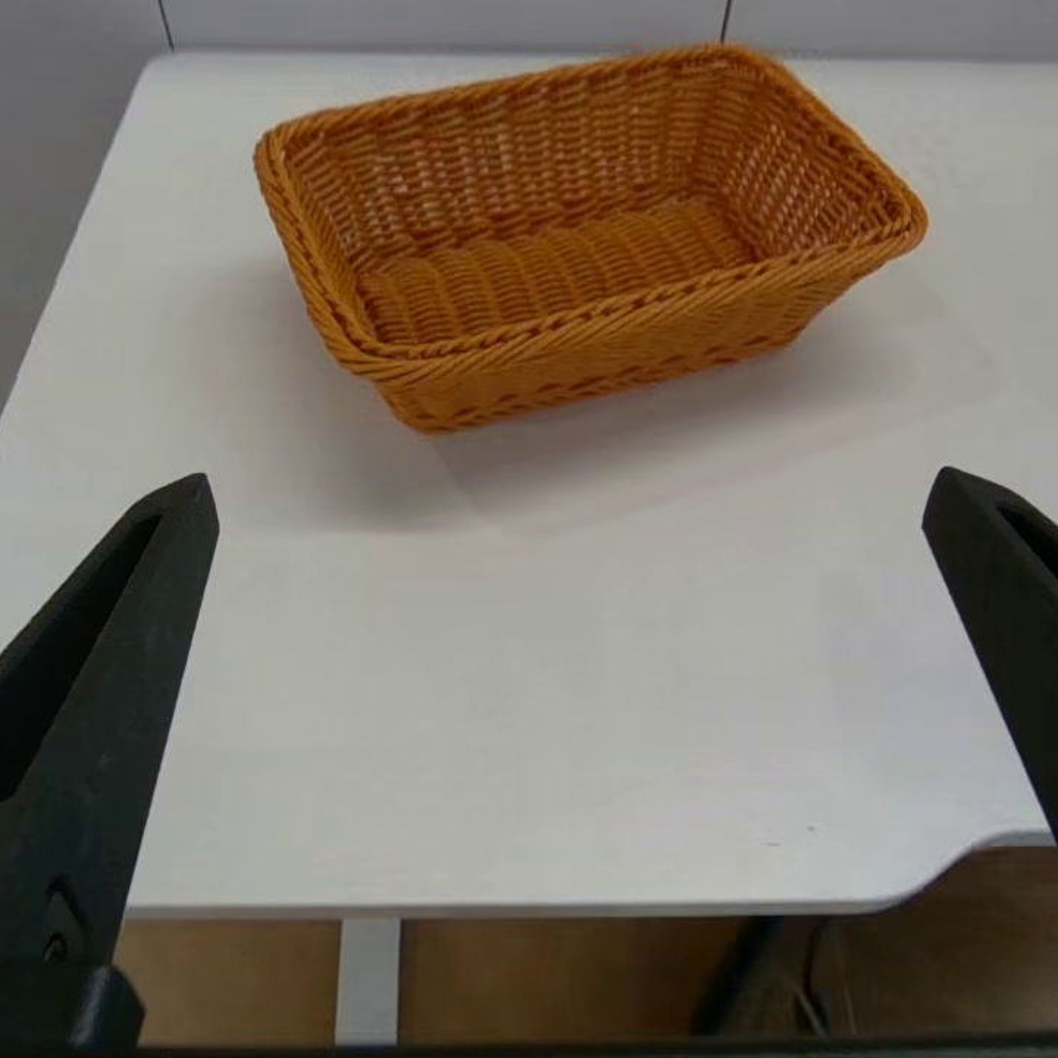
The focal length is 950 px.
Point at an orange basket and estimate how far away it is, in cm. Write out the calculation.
Pixel: (582, 221)
Opposite edges: (560, 67), (638, 385)
Size in the image = sqrt((638 - 560)**2 + (385 - 67)**2) = 327 px
Actual size ~ 17.9 cm
Depth = focal length * actual size / size in the image = 950 * 17.9 / 327 = 52.0 cm
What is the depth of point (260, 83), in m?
0.646
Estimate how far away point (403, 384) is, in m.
0.395
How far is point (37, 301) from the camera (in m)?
0.868
